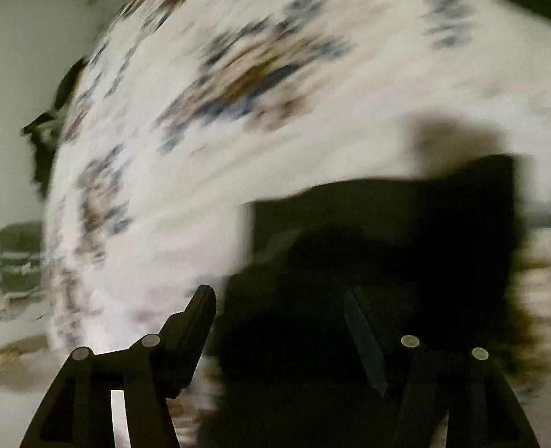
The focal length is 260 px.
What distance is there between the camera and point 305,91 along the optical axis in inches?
6.54

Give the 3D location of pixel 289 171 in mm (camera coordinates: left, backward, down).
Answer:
(-10, -171, -35)

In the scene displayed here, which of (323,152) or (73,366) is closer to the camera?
(73,366)

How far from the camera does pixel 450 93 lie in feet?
0.403

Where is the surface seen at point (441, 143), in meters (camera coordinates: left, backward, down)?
(-0.103, -0.130, -0.050)

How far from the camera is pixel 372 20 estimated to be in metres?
0.143

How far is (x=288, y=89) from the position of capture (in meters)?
0.172

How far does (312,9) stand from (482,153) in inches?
6.96

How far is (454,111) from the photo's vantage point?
0.402 ft

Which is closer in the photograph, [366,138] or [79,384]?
[79,384]

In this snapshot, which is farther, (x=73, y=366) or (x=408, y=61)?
(x=408, y=61)

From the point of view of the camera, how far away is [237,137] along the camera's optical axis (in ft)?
0.617

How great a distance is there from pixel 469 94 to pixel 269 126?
14.6cm

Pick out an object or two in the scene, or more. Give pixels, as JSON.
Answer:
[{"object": "patterned cloth", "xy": [281, 67]}, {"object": "dark garment", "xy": [385, 241]}]

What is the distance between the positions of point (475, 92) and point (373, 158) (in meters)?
0.092

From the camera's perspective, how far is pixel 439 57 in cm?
12.3

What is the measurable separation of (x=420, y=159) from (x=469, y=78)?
0.076 m

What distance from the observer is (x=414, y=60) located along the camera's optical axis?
5.21 inches
